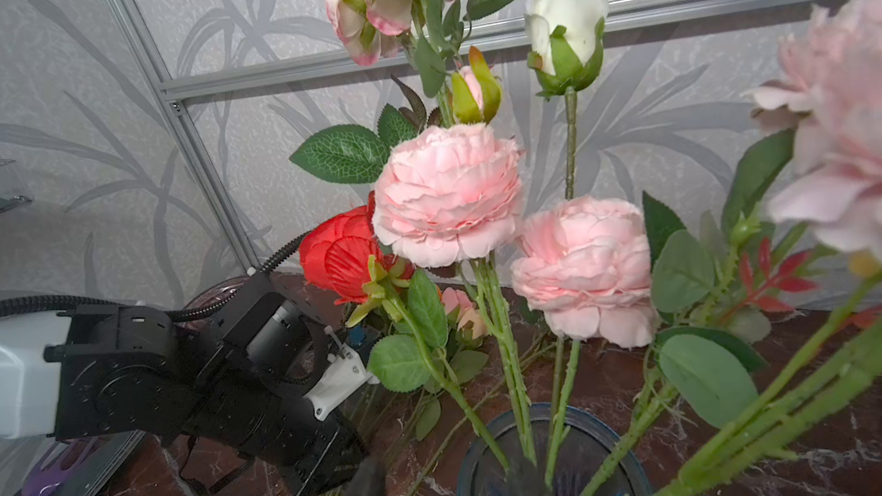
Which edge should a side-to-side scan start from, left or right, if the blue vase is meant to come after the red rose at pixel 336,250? left
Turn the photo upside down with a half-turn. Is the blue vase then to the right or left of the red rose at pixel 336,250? left
